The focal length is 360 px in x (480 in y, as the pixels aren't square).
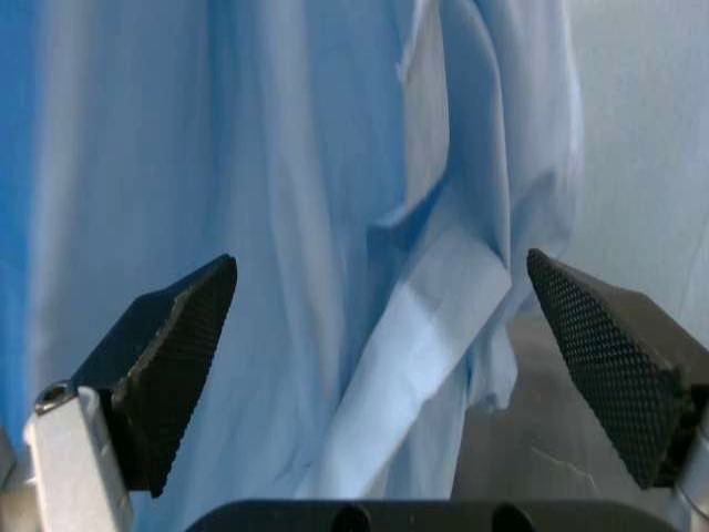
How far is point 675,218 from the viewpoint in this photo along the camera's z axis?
43.9cm

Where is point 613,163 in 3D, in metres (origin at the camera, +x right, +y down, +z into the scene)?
(0.327, -0.091, 0.448)

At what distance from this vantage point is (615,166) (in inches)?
17.68

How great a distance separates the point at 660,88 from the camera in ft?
1.337

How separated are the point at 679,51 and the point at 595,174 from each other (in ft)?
0.387

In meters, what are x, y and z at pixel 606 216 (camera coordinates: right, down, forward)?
(0.335, -0.044, 0.472)

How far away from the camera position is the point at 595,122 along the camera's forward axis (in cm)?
44.0

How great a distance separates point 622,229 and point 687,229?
0.208 ft

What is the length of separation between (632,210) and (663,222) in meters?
0.034

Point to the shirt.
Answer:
(334, 223)

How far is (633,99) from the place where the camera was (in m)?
0.420

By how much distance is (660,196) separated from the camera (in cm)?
43.9

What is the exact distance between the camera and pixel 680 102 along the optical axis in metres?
0.404

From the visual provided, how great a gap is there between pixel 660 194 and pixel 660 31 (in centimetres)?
13.9

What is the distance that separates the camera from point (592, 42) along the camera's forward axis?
41.7 cm
